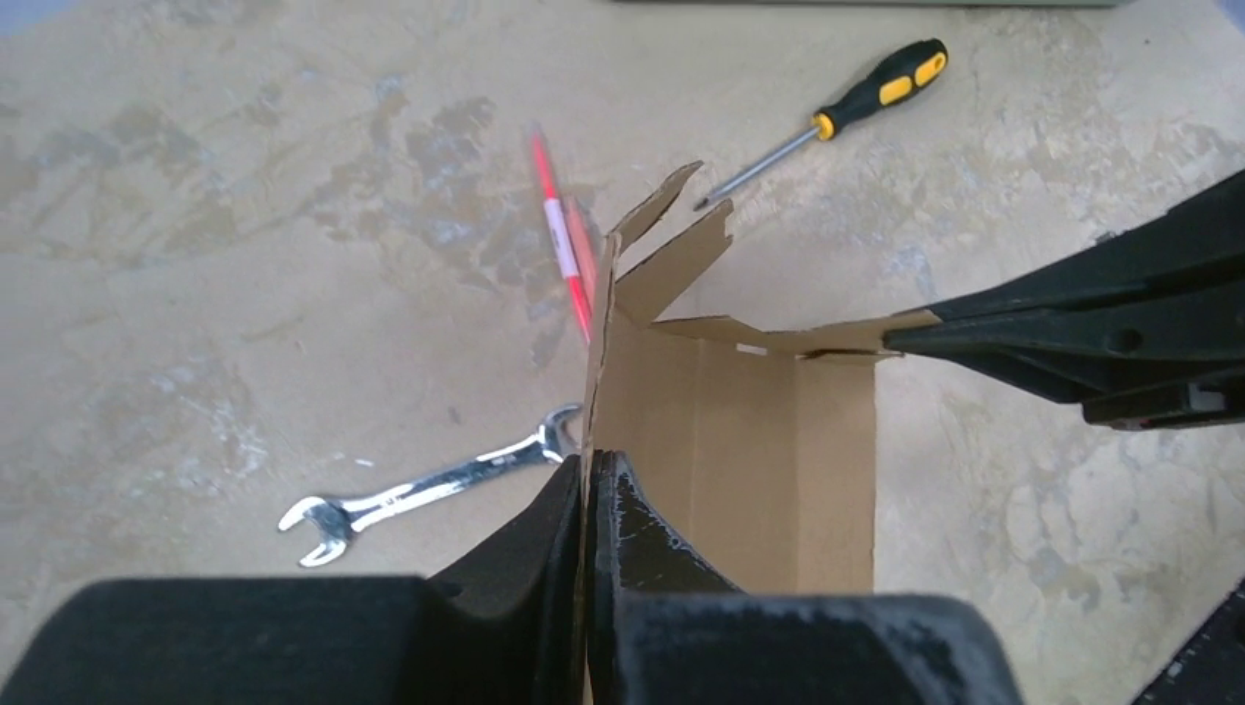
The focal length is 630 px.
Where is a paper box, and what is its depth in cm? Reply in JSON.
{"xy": [733, 441], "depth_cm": 35.7}
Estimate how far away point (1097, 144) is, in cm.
43.8
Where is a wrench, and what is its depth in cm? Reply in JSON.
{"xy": [344, 514], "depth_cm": 33.0}
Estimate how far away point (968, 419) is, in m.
0.387
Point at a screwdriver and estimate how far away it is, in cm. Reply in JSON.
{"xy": [909, 69], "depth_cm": 39.7}
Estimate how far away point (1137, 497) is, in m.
0.392
